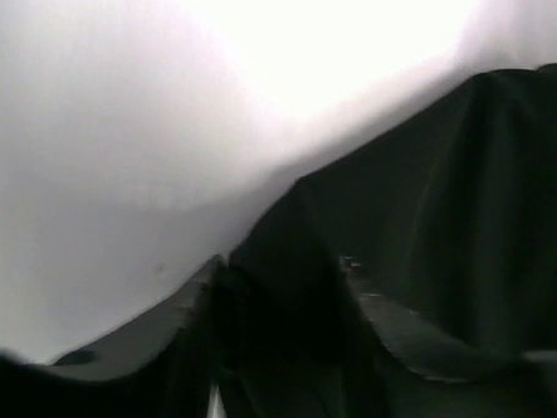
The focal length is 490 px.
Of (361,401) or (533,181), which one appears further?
(533,181)

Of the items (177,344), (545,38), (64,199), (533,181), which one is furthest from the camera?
(545,38)

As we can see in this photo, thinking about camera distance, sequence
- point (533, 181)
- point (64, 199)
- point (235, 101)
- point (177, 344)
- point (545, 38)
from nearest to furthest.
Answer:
point (177, 344) < point (64, 199) < point (235, 101) < point (533, 181) < point (545, 38)

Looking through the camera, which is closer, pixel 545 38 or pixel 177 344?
pixel 177 344

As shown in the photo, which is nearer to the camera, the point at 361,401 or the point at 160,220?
the point at 361,401

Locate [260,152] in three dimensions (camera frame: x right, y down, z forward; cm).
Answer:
(-0.6, -1.8, 16.2)

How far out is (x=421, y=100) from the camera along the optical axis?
0.688 feet

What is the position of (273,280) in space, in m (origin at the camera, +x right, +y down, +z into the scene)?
(-0.002, 0.021, 0.146)

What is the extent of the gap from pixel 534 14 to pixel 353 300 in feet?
0.766

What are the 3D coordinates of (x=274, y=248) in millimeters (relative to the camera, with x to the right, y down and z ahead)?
(-1, 12, 149)

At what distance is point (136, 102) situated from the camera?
13.6 cm

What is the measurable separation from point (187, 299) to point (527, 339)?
145 mm

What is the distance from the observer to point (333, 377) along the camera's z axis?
0.144 meters

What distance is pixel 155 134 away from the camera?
0.140 meters

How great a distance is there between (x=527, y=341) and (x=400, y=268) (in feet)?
0.219

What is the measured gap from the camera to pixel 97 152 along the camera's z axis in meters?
0.130

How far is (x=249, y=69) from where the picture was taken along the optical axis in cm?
15.7

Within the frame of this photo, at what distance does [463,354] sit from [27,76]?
11.4 cm

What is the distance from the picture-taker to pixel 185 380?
0.290 feet

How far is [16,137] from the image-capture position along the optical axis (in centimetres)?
11.9

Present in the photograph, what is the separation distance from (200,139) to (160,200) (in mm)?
22

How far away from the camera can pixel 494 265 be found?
0.188m
